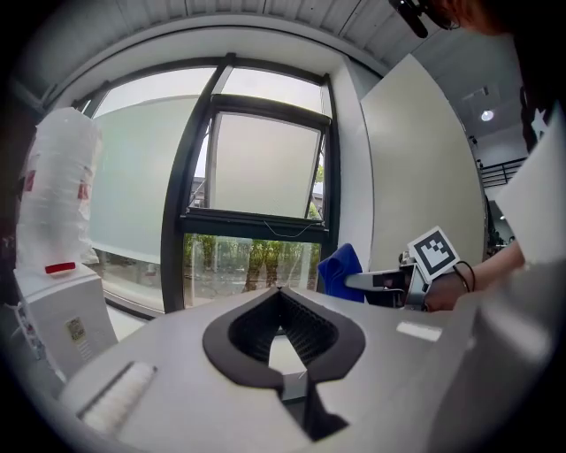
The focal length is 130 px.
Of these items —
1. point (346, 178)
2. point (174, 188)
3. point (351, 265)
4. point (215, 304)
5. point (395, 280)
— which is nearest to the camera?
point (215, 304)

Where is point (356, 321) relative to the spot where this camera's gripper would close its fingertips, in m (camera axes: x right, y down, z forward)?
(0.031, -0.003, -0.055)

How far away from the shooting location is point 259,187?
92.5 centimetres

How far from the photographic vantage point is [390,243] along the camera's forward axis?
1.416 ft

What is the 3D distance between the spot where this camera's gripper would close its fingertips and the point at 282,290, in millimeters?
12

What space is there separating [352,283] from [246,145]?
3.263ft

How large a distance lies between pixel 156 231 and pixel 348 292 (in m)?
0.954

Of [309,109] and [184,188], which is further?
[309,109]

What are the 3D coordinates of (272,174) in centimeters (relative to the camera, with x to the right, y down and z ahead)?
(-5.7, -36.3, 92.6)

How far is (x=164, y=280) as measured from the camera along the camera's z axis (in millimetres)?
547

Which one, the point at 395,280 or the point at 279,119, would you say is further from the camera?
the point at 279,119

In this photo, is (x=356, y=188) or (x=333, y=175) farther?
(x=333, y=175)

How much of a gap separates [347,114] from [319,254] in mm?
981

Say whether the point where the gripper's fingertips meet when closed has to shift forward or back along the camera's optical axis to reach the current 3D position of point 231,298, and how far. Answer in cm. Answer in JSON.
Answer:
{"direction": "back", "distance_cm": 2.4}

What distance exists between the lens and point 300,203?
101.4 centimetres

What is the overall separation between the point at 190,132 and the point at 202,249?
71.1cm

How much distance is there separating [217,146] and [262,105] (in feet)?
1.381

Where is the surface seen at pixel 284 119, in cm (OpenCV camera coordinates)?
(2.6, -75.8, 80.8)

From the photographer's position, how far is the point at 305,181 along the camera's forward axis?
98.9 cm

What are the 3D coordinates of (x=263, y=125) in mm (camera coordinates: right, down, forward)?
(-128, -727, 835)

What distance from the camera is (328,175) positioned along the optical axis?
79.2 cm

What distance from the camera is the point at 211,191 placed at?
34.77 inches

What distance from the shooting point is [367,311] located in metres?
0.061

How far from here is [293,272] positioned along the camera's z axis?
92.0 cm

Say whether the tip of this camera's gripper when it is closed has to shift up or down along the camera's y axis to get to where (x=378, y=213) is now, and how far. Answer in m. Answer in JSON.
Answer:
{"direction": "up", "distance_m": 0.102}

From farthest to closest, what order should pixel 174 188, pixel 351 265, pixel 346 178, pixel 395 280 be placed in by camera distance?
pixel 346 178, pixel 174 188, pixel 351 265, pixel 395 280

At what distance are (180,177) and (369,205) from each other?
0.938 m
